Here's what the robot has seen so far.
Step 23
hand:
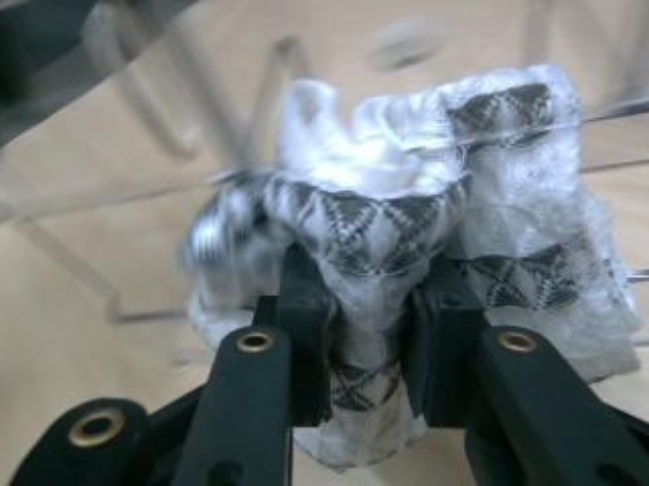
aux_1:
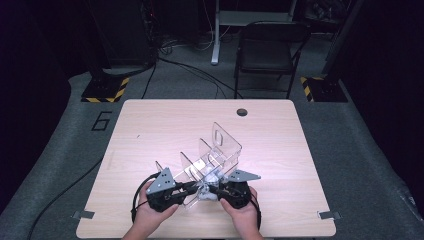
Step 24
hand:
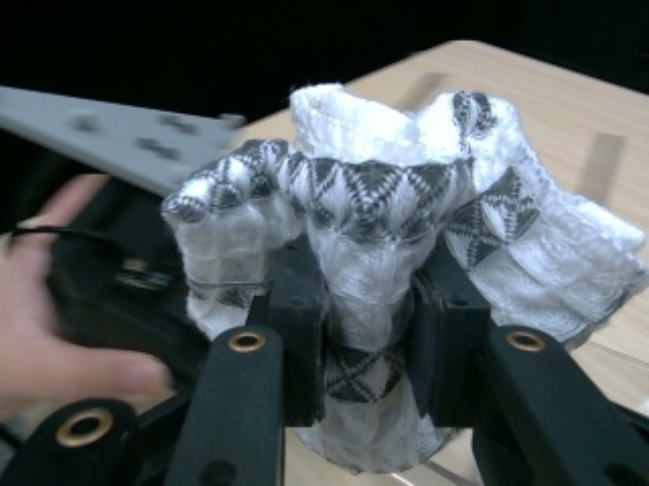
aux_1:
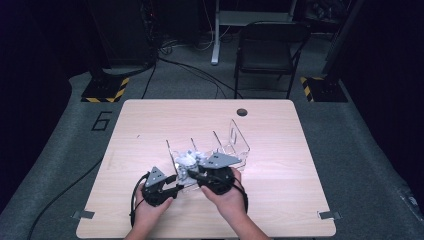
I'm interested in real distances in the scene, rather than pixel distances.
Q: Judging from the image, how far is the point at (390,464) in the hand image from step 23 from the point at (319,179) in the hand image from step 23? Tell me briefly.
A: approx 4.2 inches
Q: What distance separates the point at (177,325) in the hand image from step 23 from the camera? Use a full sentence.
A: The camera is 8.0 inches from the point at (177,325) in the hand image from step 23.
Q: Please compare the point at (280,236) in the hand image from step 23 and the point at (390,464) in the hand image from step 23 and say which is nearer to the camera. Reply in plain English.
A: The point at (280,236) in the hand image from step 23, it seems.
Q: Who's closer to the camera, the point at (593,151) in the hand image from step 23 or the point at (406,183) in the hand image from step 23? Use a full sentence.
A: Pretty sure it's the point at (406,183) in the hand image from step 23.
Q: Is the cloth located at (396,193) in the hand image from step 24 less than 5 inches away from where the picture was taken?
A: yes
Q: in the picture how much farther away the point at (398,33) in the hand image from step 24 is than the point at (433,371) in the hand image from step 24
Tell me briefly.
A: Estimated 50.9 inches.
